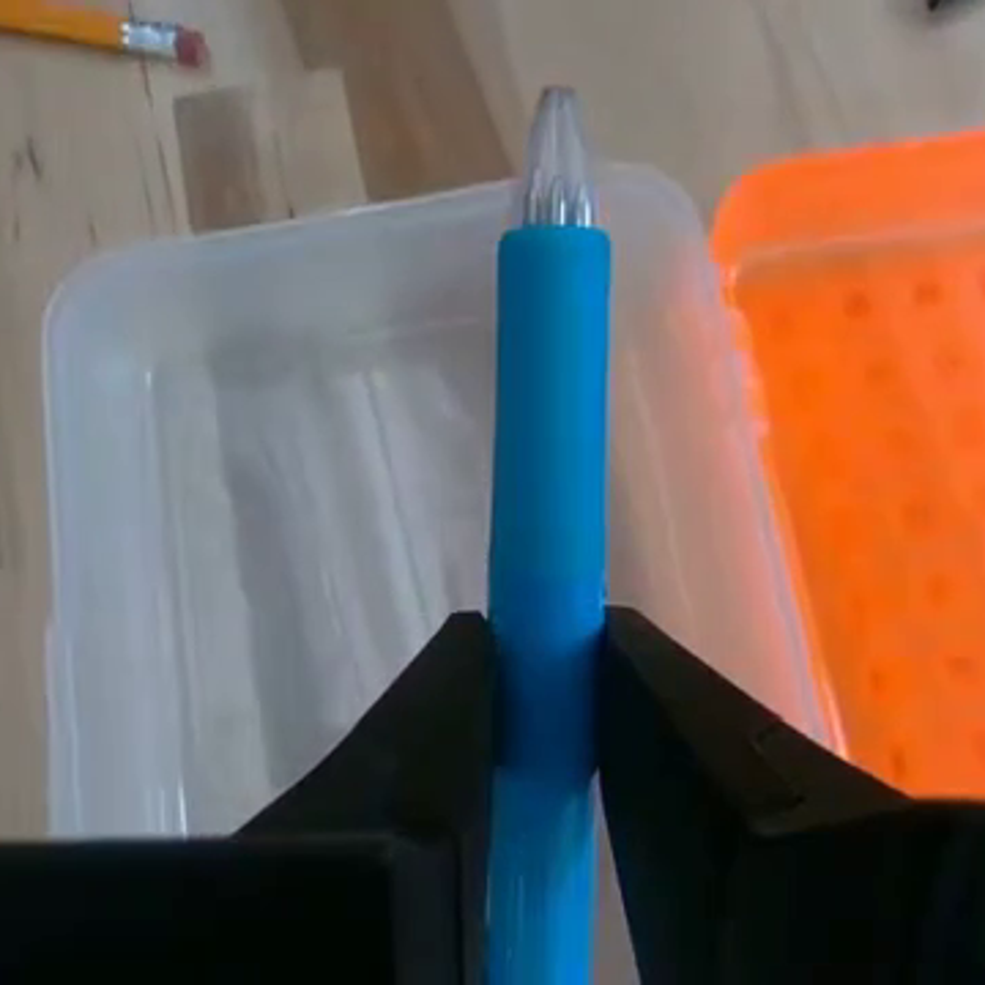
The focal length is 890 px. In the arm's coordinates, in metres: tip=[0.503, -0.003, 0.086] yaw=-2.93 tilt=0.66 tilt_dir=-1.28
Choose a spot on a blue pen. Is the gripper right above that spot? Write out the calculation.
Blue pen: pixel (548, 521)
Where the gripper would land: (536, 644)
Gap right in the image ≈ 0.001 m
Gap up in the image ≈ 0.011 m
Image right, in the arm's axes = (cos(yaw), sin(yaw)) = (cos(-2.93), sin(-2.93)) = (-0.978, -0.210)
Image up, in the arm's axes = (-sin(yaw), cos(yaw)) = (0.210, -0.978)
Move = gap right × image right + gap up × image up = 0.001 × (-0.978, -0.210) + 0.011 × (0.210, -0.978) = (0.001, -0.011) m
Goal = tip + move = (0.503, -0.003) + (0.001, -0.011) = (0.504, -0.014) m
Distance to move = √(0.001² + (-0.011)²) = 0.011 m
Lined up (within 0.02 m)? 0.011 < 0.02, so yes
